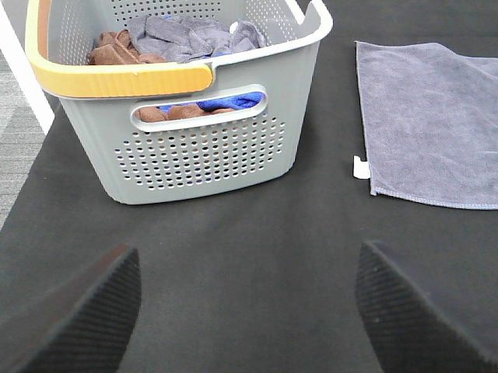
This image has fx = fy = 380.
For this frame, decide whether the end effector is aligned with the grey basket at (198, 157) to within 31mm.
No
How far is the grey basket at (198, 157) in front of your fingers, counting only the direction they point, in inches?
It's 10.6in.
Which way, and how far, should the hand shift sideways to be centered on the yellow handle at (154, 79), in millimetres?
Looks like 69mm to the left.
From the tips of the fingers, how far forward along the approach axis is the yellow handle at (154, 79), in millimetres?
202mm from the fingertips.
